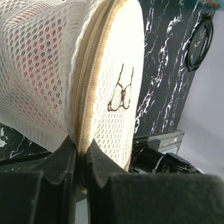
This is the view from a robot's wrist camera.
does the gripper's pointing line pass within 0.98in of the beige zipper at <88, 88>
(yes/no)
no
